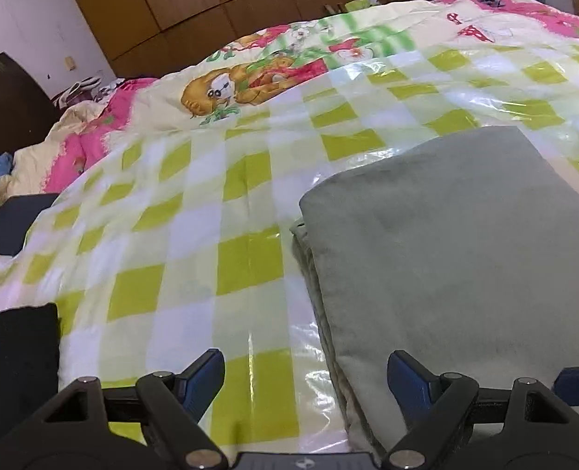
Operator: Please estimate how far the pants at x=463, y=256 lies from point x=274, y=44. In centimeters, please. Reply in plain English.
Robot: Measured point to point, the pants at x=463, y=256 and point x=274, y=44 are 90.7 cm apart.
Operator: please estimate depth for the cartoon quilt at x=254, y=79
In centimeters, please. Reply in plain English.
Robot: As far as I can tell, the cartoon quilt at x=254, y=79 is 64.0 cm from the camera.
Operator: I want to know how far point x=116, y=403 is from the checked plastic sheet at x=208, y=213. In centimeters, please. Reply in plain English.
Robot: Straight-line distance, point x=116, y=403 to the checked plastic sheet at x=208, y=213: 25.9 cm.
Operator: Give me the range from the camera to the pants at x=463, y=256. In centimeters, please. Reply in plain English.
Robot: The camera depth at the pants at x=463, y=256 is 18.4 cm.
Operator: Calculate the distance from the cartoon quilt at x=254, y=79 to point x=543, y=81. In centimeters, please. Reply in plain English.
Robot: The straight-line distance between the cartoon quilt at x=254, y=79 and point x=543, y=81 is 51.3 cm.
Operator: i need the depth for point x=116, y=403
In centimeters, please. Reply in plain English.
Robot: The camera is separated from point x=116, y=403 by 8.1 cm.
